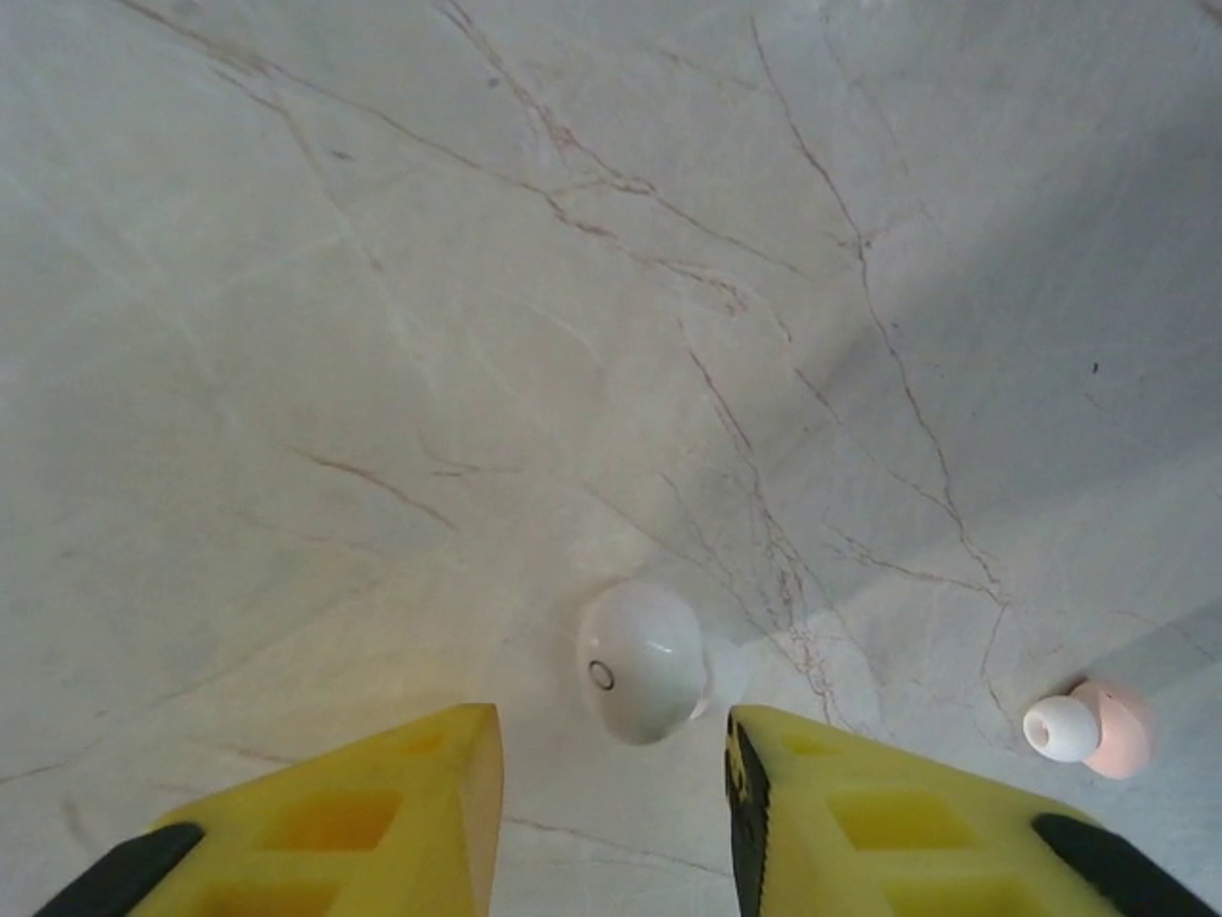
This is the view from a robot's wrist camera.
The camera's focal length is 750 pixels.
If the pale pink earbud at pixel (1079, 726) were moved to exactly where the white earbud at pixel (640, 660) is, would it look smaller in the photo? no
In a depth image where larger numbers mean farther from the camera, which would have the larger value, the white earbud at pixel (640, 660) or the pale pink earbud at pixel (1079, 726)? the pale pink earbud
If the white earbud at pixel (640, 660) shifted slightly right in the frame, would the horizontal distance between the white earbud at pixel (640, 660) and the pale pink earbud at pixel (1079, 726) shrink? yes
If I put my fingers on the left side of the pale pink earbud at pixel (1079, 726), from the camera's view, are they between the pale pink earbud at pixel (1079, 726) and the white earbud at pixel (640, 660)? yes
